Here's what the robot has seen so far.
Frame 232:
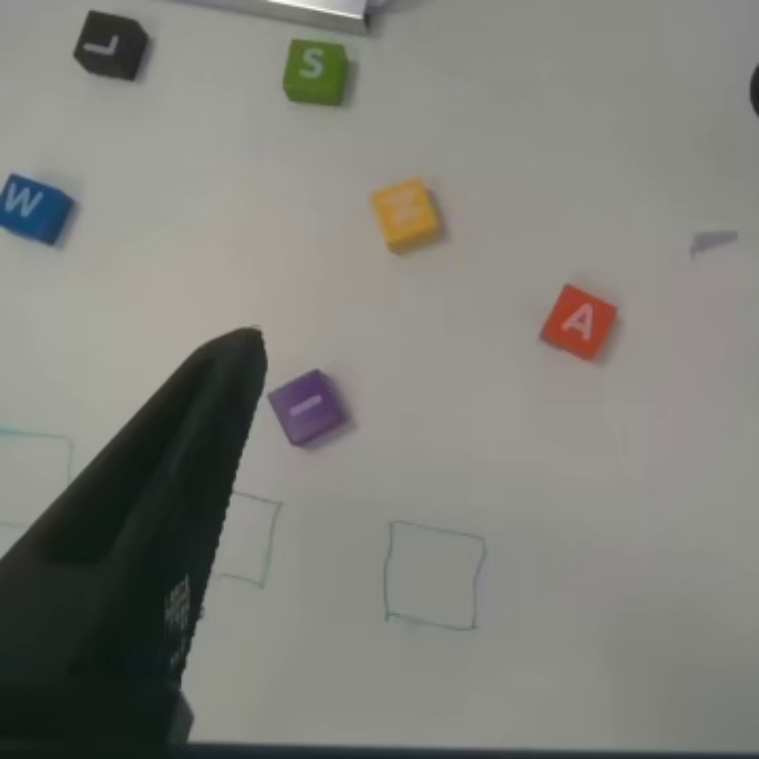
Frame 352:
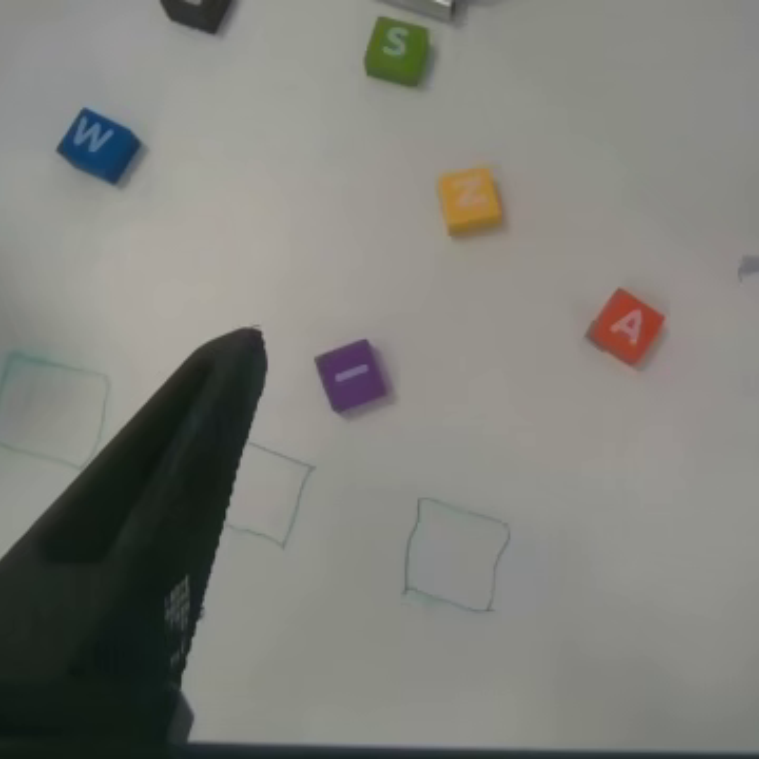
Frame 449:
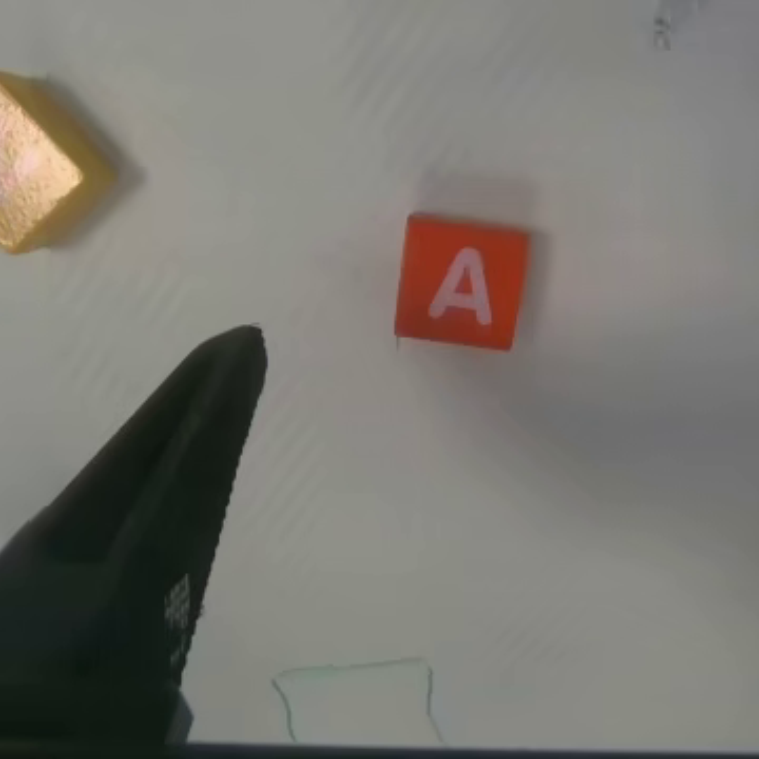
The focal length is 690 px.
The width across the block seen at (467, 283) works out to 3.0 centimeters.
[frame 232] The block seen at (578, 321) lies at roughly 35.5 centimeters from the camera.
